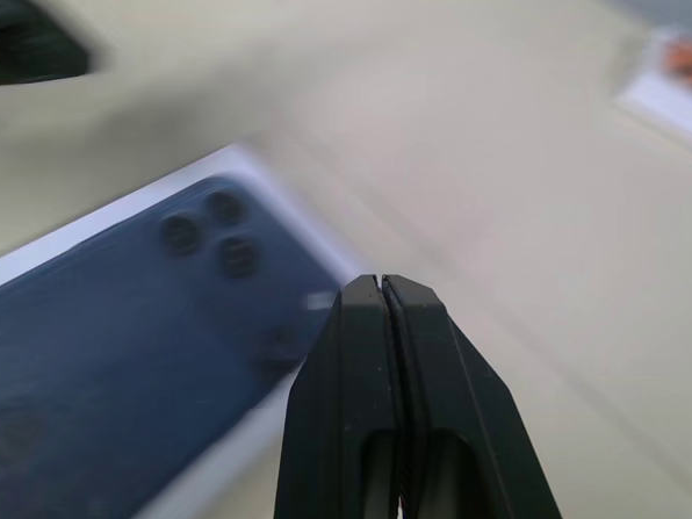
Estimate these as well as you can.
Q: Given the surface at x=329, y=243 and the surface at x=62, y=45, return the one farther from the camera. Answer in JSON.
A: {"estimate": "surface at x=329, y=243"}
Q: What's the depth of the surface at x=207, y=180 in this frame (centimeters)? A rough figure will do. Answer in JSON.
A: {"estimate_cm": 23}
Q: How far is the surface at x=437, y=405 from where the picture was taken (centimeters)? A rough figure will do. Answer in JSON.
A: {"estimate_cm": 6}
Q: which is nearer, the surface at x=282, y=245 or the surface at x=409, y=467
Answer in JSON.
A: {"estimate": "surface at x=409, y=467"}
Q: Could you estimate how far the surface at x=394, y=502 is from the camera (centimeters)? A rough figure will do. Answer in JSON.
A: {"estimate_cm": 6}
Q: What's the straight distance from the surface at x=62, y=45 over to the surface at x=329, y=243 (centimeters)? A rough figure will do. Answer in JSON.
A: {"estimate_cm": 13}
